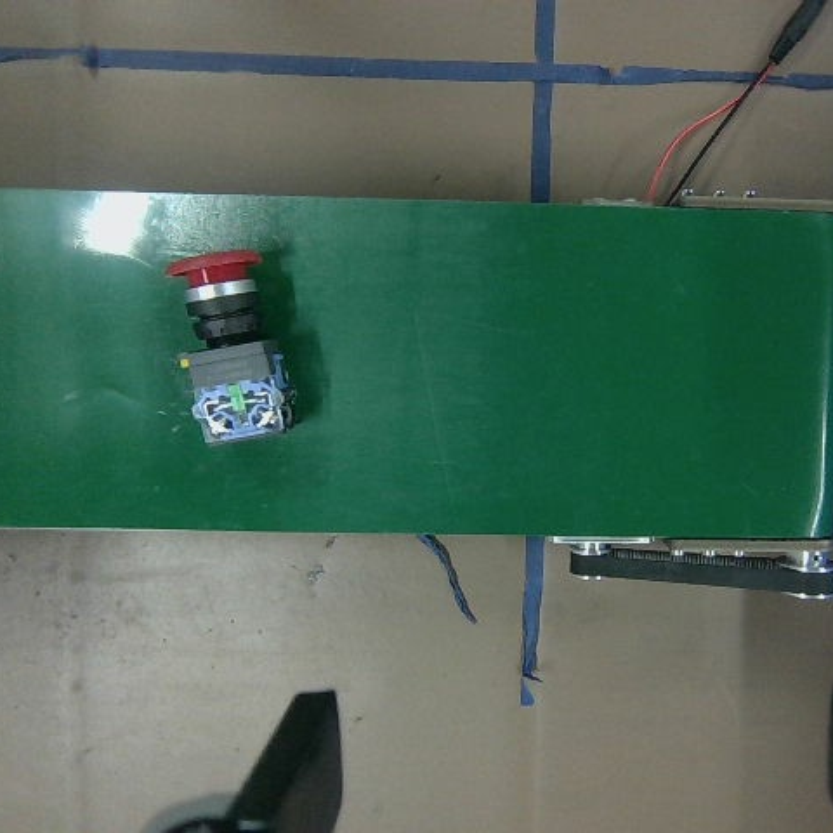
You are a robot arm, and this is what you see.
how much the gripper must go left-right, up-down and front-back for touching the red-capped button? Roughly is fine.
left by 14cm, then up by 10cm, then forward by 19cm
